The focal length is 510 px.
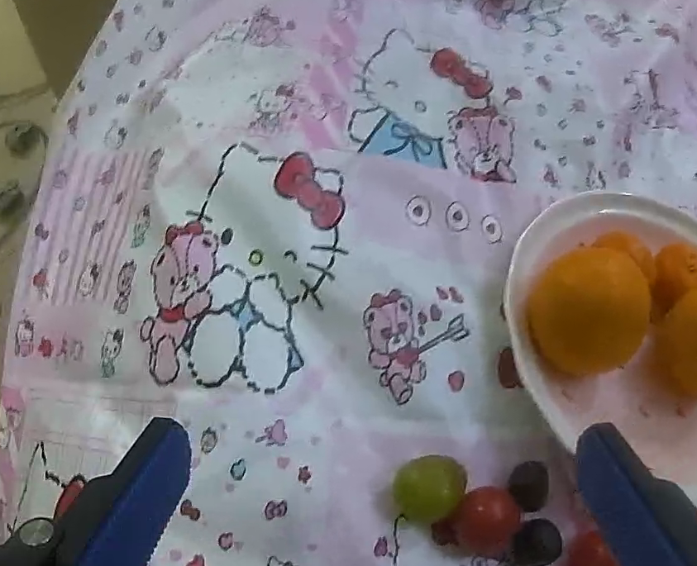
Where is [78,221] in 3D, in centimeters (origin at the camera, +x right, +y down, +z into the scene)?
(-16.8, -3.8, 28.5)

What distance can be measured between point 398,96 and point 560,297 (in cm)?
17.5

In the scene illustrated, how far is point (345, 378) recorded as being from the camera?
9.10 inches

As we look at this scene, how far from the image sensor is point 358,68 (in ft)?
1.06

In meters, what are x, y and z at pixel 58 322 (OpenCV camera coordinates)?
(-0.170, 0.023, 0.262)

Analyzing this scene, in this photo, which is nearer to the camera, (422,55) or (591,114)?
(591,114)

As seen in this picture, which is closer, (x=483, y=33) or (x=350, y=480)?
(x=350, y=480)

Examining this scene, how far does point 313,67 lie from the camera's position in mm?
311

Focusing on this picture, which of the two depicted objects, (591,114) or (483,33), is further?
(483,33)

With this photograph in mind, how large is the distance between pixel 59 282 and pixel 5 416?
0.09 m

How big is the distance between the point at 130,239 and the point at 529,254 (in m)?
0.22

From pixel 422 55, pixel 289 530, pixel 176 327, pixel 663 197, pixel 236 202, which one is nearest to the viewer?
pixel 289 530

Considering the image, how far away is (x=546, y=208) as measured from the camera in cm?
27.2

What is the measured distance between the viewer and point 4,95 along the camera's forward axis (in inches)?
41.66

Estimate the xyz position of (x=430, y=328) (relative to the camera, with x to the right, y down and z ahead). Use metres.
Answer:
(0.039, 0.022, 0.242)

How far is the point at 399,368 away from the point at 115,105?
255 millimetres

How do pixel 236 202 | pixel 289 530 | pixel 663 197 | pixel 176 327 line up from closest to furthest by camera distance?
pixel 289 530 → pixel 176 327 → pixel 236 202 → pixel 663 197

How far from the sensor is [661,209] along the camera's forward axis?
28.4 centimetres

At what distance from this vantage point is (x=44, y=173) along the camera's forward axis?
275mm

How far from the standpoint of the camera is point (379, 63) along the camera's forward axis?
332mm

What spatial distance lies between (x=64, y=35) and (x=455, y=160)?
0.72 metres

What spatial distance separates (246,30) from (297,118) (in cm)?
9.4

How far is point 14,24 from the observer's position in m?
1.24
